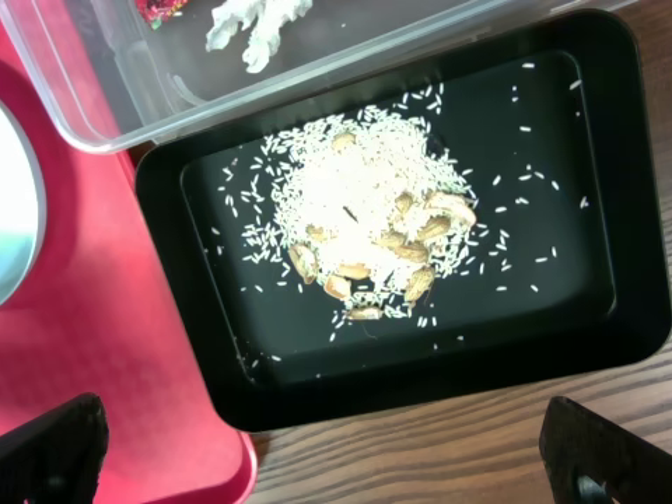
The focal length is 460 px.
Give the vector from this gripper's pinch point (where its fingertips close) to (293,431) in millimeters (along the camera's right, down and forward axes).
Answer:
(-28, 95, 232)

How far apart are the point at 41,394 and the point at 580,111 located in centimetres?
42.0

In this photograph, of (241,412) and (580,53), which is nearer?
(580,53)

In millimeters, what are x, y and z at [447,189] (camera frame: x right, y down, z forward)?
(66, -37, 273)

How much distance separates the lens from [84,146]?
187mm

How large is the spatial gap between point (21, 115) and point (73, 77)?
13.3 centimetres

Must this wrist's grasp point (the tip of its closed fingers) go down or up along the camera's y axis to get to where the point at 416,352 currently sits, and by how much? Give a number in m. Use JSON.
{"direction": "down", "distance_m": 0.031}

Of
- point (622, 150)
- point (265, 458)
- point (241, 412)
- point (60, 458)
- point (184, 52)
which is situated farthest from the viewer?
point (265, 458)

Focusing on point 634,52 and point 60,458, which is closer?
point 60,458

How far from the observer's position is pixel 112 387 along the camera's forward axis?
1.094 feet

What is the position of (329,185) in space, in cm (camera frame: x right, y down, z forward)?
(-0.4, -4.1, 27.9)

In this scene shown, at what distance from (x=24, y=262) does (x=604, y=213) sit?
37.3cm

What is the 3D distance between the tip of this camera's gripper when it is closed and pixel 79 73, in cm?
19.3

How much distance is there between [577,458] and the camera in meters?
0.083

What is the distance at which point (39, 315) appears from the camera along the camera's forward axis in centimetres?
32.6

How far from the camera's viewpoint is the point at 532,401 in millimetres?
302

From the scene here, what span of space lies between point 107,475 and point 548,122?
1.325 feet

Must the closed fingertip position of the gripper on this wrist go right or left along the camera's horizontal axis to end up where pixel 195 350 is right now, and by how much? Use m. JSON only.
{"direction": "left", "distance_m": 0.085}

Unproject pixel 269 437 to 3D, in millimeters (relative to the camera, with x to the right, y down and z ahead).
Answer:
(-49, 135, 330)

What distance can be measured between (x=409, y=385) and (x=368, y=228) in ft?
0.340

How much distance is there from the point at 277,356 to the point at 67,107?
0.197m

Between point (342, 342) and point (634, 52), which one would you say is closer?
point (634, 52)

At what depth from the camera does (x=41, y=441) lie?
0.072 m

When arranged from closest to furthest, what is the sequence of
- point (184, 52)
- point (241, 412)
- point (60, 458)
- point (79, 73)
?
point (60, 458) < point (79, 73) < point (184, 52) < point (241, 412)

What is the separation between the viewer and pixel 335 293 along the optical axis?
0.969 feet

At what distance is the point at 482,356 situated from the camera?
0.962 ft

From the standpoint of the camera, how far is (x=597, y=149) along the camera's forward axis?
0.258 m
